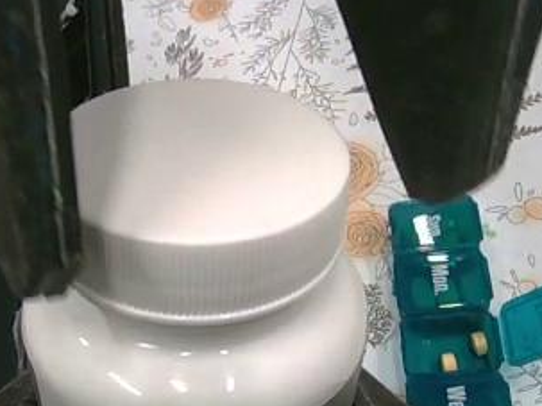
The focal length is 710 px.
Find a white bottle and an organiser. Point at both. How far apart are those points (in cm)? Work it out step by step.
White bottle: pixel (195, 362), depth: about 8.5 cm
Organiser: pixel (453, 344), depth: about 30.3 cm
Gap across the image: about 11.0 cm
Depth gap = 30.3 - 8.5 = 21.8 cm
Straight-line distance = sqrt(gap across the image^2 + depth gap^2) = sqrt(11.0^2 + 21.8^2) = 24.4 cm
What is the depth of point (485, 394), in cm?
27.5
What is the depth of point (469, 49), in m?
0.086
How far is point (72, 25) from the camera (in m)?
0.503
